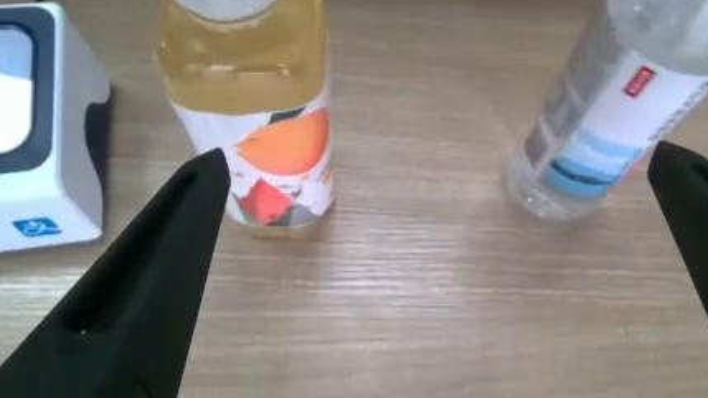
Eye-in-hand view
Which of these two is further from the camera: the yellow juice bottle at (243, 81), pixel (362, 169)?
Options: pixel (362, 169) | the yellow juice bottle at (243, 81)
pixel (362, 169)

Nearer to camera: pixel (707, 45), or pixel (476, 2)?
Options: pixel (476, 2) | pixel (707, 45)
pixel (707, 45)

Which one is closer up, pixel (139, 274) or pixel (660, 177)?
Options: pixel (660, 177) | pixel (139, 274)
pixel (139, 274)

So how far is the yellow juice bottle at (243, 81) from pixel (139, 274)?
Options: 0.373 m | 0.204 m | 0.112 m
0.112 m

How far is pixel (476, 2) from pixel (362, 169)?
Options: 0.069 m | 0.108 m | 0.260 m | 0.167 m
0.167 m

